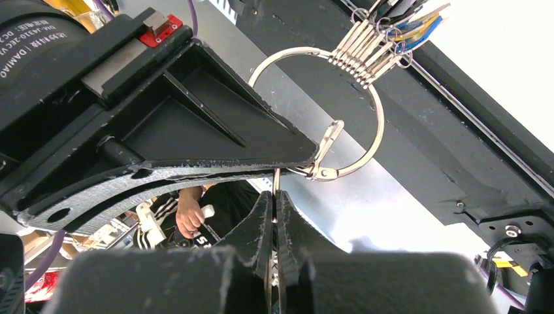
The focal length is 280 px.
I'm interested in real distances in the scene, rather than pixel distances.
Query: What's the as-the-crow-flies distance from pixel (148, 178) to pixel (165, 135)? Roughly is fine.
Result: 0.02m
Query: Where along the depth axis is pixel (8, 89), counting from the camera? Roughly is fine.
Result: 0.12m
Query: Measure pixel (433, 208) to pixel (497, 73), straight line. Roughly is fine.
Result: 0.21m
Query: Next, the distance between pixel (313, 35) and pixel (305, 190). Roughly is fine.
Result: 0.35m
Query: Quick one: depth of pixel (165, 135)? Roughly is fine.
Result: 0.13m
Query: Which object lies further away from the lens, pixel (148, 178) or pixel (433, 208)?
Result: pixel (433, 208)
